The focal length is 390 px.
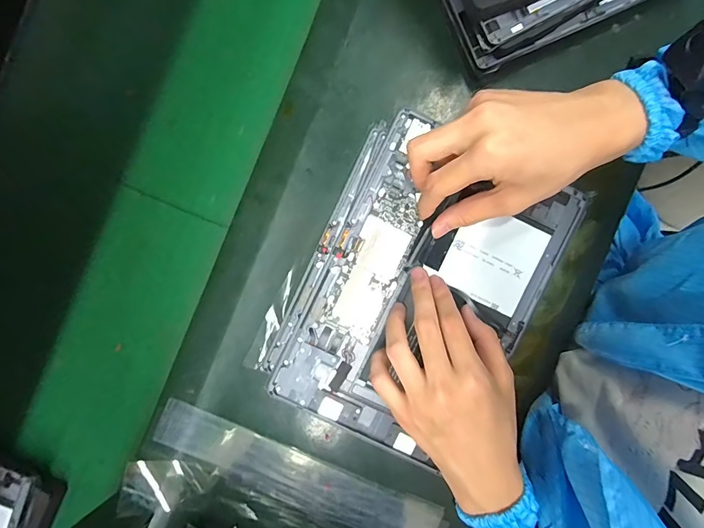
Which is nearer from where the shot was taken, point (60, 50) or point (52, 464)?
point (52, 464)

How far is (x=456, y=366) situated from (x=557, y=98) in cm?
19.3

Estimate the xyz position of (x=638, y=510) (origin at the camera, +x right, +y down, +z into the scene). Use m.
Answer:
(0.156, 0.135, 0.199)

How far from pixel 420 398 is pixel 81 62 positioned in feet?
1.963

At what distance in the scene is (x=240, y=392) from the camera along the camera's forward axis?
1.482ft

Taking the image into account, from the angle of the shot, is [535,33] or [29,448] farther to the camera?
[29,448]

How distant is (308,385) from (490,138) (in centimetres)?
23.2

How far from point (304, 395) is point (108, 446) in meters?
0.287

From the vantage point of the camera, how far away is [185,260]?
454 mm

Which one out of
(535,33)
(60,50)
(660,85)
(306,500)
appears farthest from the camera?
(60,50)

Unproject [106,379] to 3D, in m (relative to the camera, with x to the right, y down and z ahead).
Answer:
(-0.266, 0.127, 0.467)

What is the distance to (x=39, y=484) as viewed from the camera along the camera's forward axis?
0.470 m

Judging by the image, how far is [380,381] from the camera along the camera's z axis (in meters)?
0.280

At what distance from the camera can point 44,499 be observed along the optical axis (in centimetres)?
47.1

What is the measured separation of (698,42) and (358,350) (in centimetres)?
29.9

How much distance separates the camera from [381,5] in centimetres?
41.4

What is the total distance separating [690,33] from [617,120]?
0.056 m

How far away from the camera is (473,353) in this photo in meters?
0.266

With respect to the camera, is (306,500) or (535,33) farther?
(306,500)

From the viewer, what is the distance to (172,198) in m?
0.461

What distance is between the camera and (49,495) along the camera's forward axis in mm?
472

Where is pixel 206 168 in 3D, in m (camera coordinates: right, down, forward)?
(-0.156, -0.105, 0.453)

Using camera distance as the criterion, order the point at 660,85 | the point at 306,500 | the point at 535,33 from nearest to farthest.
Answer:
the point at 660,85 → the point at 535,33 → the point at 306,500
